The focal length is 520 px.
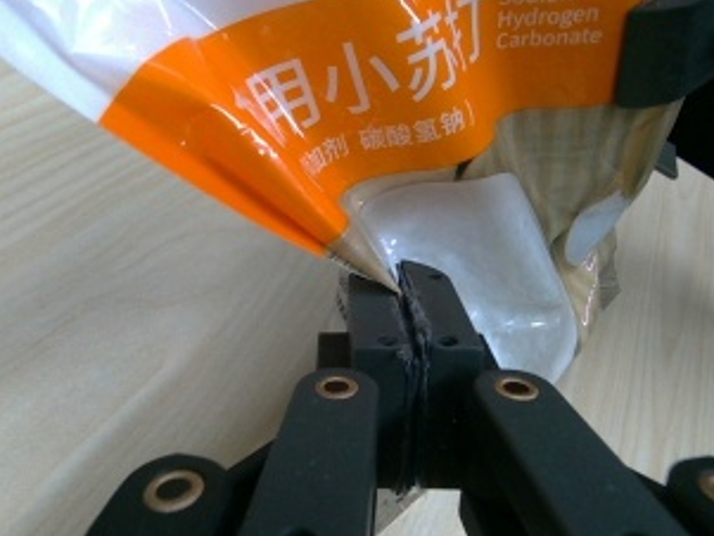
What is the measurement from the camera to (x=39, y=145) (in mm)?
180

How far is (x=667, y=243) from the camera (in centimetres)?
29.1

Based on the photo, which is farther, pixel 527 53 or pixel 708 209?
pixel 708 209

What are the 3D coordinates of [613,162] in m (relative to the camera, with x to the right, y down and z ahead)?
(0.061, -0.025, 0.123)

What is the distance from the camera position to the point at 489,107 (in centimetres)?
9.5

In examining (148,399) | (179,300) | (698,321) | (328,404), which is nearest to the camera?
(328,404)

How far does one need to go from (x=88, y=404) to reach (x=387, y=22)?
0.120m

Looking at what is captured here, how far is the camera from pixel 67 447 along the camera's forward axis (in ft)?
0.419

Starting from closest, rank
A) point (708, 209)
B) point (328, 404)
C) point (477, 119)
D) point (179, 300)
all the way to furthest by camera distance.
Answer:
1. point (328, 404)
2. point (477, 119)
3. point (179, 300)
4. point (708, 209)

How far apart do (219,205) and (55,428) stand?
0.308 feet

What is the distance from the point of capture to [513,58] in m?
0.092

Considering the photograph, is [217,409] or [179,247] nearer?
[217,409]

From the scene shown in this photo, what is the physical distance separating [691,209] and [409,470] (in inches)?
12.79

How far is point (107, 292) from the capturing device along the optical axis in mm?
156

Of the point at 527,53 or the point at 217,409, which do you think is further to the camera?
the point at 217,409

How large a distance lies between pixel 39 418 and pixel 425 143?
11.8cm

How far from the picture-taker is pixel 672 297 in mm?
261

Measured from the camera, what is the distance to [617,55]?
0.345 ft

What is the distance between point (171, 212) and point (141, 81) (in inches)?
5.02

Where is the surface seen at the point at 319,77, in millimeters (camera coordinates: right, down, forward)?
(-6, -31, 85)

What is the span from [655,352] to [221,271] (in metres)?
0.191

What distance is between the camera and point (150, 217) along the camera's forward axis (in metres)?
0.178

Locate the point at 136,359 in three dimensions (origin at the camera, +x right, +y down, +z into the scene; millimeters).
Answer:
(-64, 26, 147)
